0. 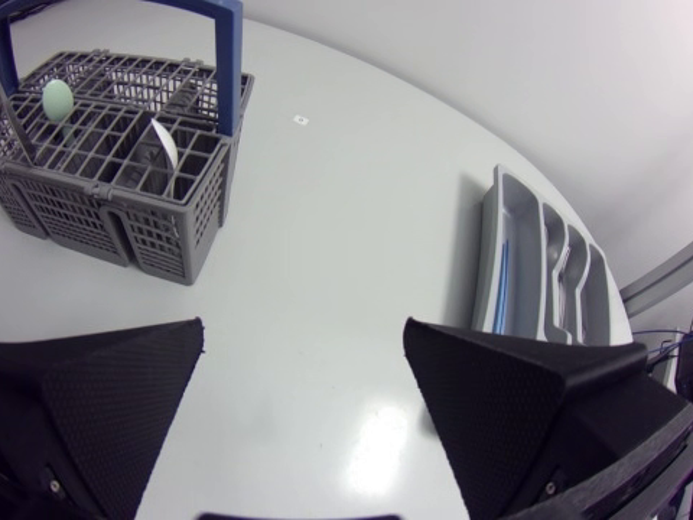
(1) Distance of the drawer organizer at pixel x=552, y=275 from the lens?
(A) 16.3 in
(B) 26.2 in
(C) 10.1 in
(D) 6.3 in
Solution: (A) 16.3 in
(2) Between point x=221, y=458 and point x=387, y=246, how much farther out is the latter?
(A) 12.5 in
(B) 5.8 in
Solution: (B) 5.8 in
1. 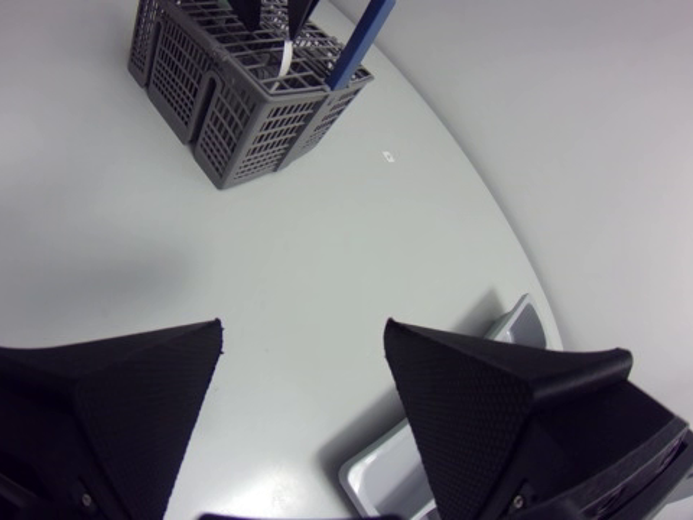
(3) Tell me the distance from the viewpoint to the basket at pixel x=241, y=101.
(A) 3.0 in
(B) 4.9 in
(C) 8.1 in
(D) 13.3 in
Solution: (C) 8.1 in
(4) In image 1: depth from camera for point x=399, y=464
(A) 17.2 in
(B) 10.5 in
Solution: (B) 10.5 in
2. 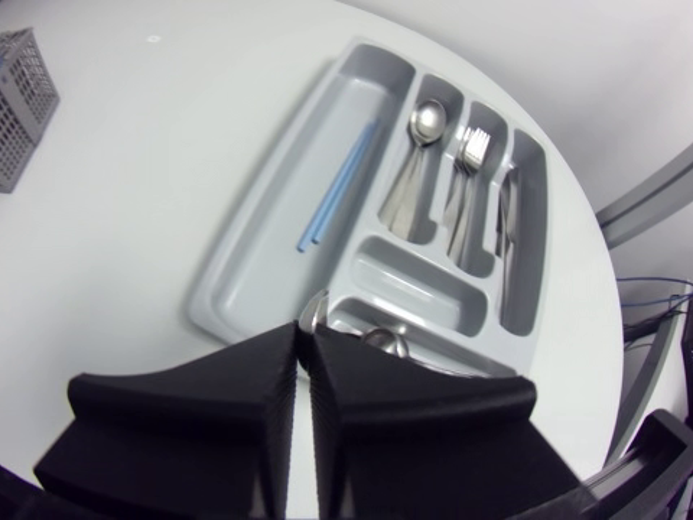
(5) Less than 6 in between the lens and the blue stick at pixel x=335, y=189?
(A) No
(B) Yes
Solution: (A) No
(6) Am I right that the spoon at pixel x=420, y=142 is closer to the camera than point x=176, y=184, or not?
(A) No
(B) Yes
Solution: (A) No
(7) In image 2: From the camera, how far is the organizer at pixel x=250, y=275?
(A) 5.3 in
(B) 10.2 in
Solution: (B) 10.2 in
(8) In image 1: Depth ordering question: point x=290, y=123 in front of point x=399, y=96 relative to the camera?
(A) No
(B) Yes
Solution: (B) Yes
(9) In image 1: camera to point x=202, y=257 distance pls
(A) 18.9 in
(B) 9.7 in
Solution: (B) 9.7 in
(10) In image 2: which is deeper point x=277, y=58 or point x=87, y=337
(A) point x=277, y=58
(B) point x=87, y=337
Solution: (A) point x=277, y=58
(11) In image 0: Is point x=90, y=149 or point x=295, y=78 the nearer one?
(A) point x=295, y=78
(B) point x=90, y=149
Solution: (B) point x=90, y=149
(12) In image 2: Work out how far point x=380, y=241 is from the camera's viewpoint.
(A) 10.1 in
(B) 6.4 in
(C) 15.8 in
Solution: (A) 10.1 in
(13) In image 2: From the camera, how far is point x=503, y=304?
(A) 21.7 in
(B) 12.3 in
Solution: (B) 12.3 in
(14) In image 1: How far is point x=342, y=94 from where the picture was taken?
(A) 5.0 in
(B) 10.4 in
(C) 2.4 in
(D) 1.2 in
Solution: (B) 10.4 in
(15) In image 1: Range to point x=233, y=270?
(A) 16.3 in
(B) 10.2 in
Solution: (B) 10.2 in
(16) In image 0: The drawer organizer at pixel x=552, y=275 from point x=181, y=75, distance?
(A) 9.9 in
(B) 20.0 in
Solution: (B) 20.0 in
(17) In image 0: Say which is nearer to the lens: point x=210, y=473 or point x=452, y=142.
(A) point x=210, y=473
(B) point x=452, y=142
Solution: (A) point x=210, y=473
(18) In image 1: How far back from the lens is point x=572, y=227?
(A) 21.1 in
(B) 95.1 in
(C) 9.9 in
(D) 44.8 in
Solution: (A) 21.1 in
